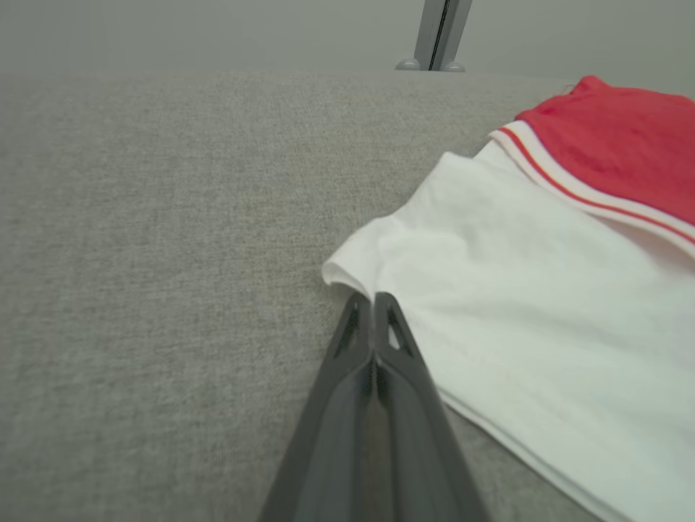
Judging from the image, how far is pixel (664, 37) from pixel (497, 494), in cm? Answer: 79.1 cm
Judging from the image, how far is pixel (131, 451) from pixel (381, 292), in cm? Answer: 7.0 cm
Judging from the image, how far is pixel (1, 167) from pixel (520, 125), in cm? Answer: 20.7 cm
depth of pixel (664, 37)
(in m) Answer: 0.530 m
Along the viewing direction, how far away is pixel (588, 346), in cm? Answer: 9.5 cm
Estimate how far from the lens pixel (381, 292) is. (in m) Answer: 0.101 m
